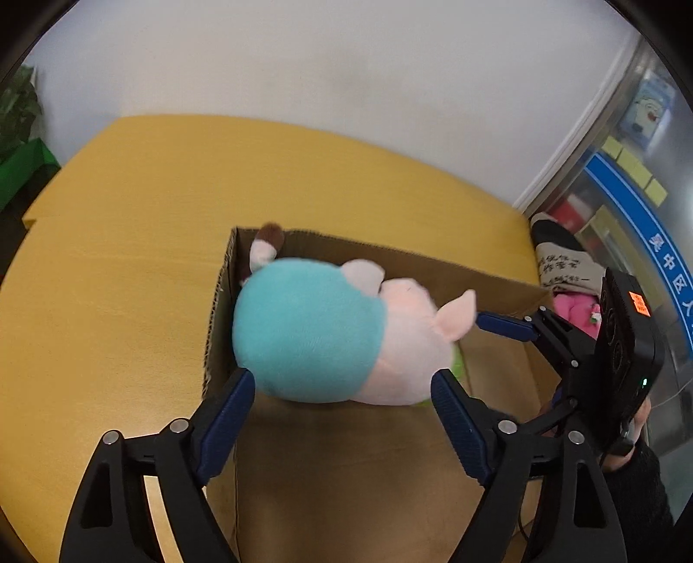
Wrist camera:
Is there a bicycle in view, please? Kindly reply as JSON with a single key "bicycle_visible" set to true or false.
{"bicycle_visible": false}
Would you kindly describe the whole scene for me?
A wooden table with a yellowish top stands against a pale wall, and a brown box on it holds a soft toy with a turquoise body and a pink head. Dark gripper fingers with blue pads reach in from the bottom of the view, and another black gripper device is on the right. Behind it is a glass panel with a blue strip bearing white Chinese characters.
Give me the depth of the cardboard box at [433, 269]. Use millimetres.
250
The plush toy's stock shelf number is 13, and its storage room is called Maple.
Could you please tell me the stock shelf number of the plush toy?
The plush toy's stock shelf number is 13.
nearer the camera? the yellow table at [130, 260] or the surface at [138, 155]
yellow table at [130, 260]
Looking at this photo, is the surface at [178, 105] or the surface at [129, 331] farther from where the picture was taken?
surface at [178, 105]
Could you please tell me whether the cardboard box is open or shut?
The cardboard box is open at the top.
